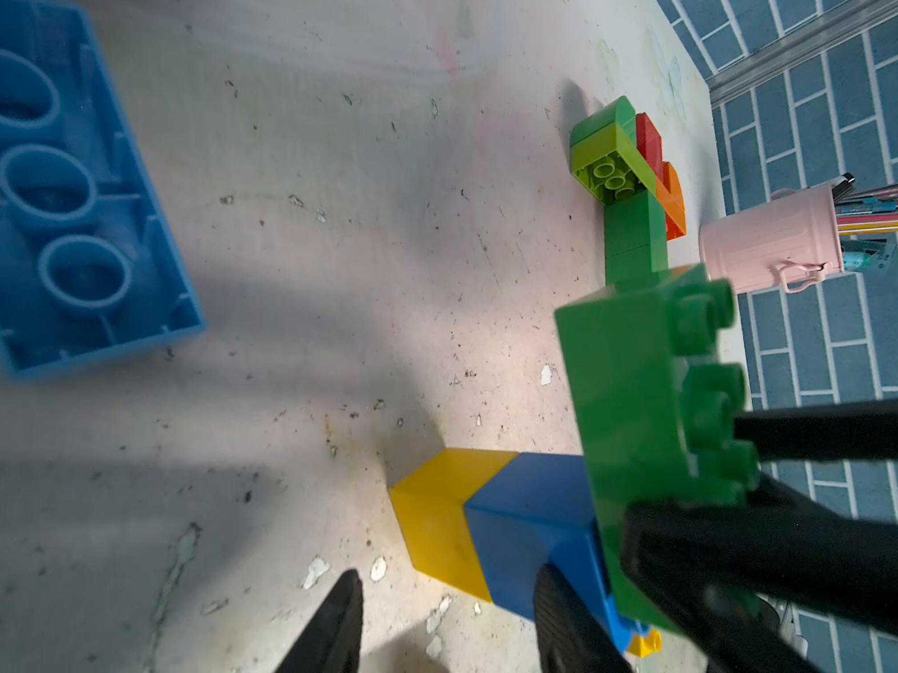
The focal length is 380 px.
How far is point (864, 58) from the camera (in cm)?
54.4
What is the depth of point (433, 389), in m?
0.158
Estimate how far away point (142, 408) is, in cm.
9.5
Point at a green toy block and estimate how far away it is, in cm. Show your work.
Pixel: (617, 112)
Edge pixels: (579, 122), (635, 117)
Size in the image = sqrt((635 - 579)^2 + (122 - 117)^2) = 56 px
Real size ≈ 3.6 cm
Depth = focal length * real size / size in the image = 380 * 3.6 / 56 = 24.4 cm
